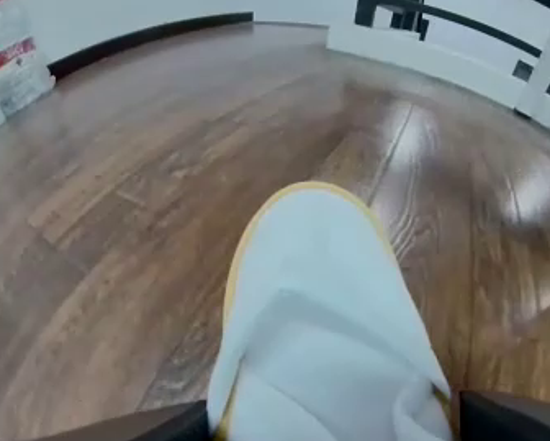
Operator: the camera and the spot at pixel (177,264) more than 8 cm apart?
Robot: Yes.
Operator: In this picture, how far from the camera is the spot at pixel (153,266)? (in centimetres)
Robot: Looks like 15.5 cm.
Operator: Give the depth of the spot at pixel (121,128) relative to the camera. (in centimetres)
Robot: It's about 34.0 cm away.
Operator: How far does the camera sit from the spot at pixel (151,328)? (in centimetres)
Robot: I'd estimate 12.4 cm.
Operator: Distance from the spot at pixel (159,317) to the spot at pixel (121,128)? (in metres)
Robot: That's roughly 0.318 m.
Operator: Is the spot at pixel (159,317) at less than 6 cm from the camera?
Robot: No.
